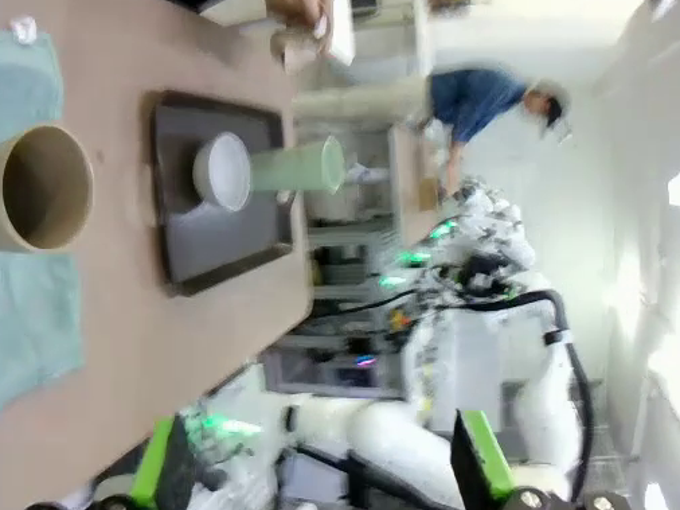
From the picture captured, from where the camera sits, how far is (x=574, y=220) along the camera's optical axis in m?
4.896

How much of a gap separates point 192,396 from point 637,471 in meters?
4.315

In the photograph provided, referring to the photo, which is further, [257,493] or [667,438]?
[667,438]

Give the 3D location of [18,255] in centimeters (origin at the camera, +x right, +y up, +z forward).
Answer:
(-31.6, 0.4, 40.7)

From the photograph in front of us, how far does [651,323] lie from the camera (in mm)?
3515

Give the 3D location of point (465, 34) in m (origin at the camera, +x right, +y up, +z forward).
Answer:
(1.126, 2.026, 4.056)

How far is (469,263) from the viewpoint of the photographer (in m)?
0.889

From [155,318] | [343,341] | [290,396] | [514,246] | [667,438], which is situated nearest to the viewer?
[155,318]

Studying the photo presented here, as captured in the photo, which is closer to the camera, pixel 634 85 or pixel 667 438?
pixel 667 438

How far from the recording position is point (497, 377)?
94.03 inches

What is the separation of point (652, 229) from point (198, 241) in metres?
3.972

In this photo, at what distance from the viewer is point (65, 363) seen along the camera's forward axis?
18.21 inches

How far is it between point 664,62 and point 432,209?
219.7 centimetres

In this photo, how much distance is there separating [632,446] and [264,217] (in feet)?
14.564

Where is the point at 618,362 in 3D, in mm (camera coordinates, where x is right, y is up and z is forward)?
(2899, -1093, 4417)

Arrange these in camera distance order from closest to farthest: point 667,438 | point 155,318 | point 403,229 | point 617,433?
point 155,318
point 403,229
point 667,438
point 617,433

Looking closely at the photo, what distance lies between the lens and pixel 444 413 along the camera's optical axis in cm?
245.6

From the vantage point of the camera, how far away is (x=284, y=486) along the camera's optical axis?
108.6cm

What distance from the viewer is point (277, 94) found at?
0.989 meters

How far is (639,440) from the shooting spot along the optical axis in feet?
11.635

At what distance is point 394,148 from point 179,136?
1656mm

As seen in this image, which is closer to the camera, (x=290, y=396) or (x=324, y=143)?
(x=324, y=143)

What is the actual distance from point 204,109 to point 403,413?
666mm
